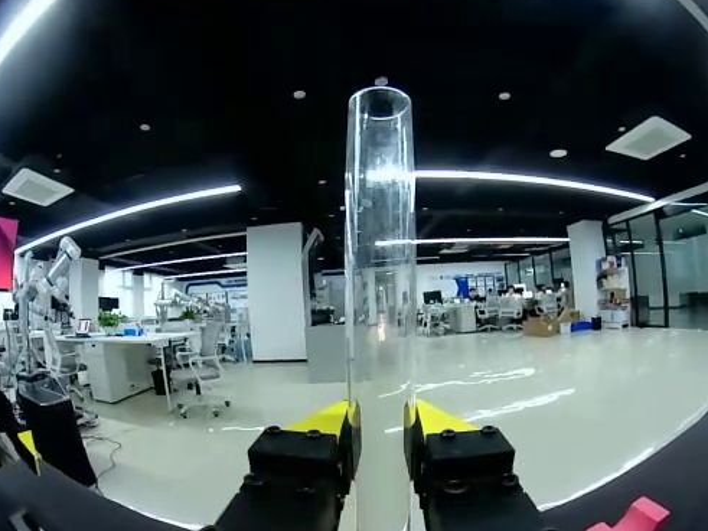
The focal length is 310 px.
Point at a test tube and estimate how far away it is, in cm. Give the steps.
Pixel: (378, 319)
Opposite edges: (348, 347), (413, 347)
Size in the image = 413 - 348 = 65 px
Real size: about 2.0 cm
Depth = focal length * real size / size in the image = 310 * 2.0 / 65 = 9.5 cm
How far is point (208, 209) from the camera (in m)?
4.082
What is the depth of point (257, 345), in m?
4.774
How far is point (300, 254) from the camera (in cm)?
492.4
